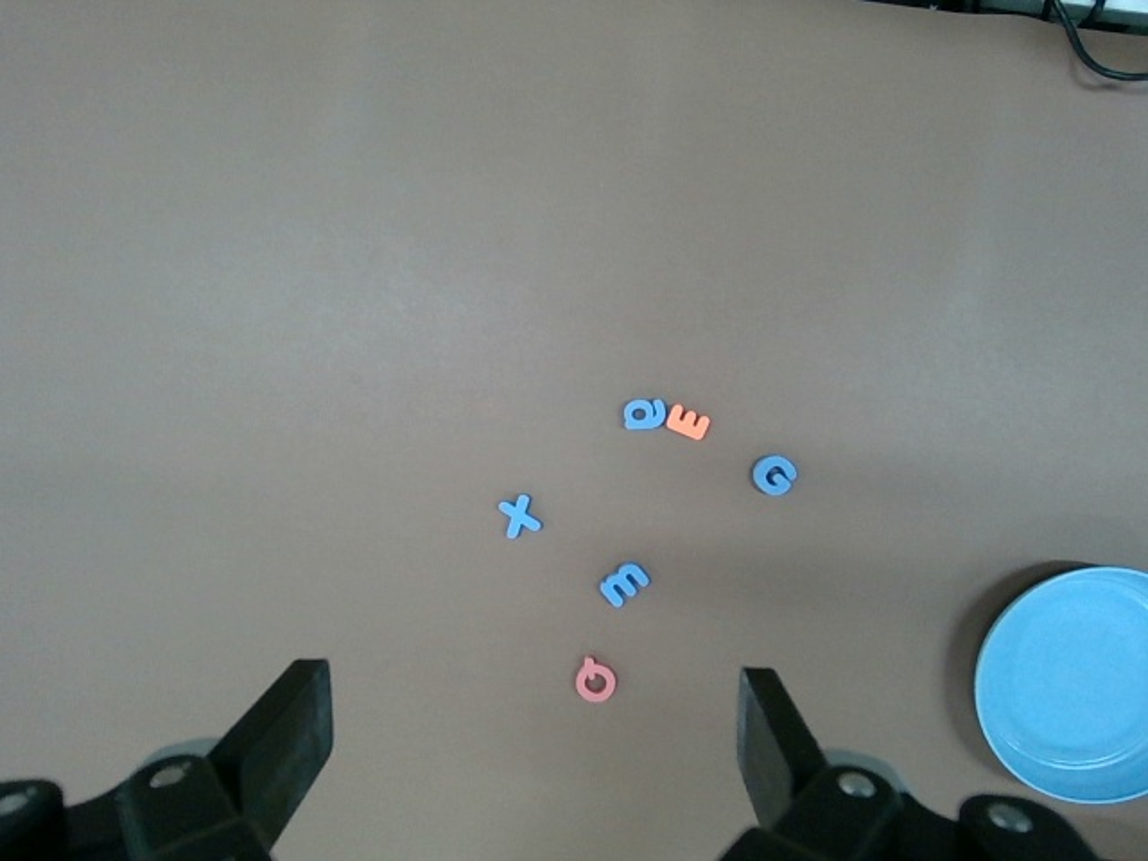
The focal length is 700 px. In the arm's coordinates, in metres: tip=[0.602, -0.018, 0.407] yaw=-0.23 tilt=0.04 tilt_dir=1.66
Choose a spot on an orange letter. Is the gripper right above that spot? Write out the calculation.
Orange letter: pixel (691, 426)
Where the gripper would land: (575, 489)
Offset right in the picture ≈ 0.095 m
Offset up in the picture ≈ 0.052 m
Picture right, in the arm's axes = (cos(yaw), sin(yaw)) = (cos(-0.23), sin(-0.23)) = (0.974, -0.228)
Picture up, in the arm's axes = (-sin(yaw), cos(yaw)) = (0.228, 0.974)
Move = offset right × picture right + offset up × picture up = 0.095 × (0.974, -0.228) + 0.052 × (0.228, 0.974) = (0.104, 0.029) m
Target = tip + move = (0.602, -0.018) + (0.104, 0.029) = (0.706, 0.011) m
Distance to move = √(0.104² + 0.029²) = 0.108 m
Lined up (within 0.02 m)? 0.108 ≥ 0.02, so no
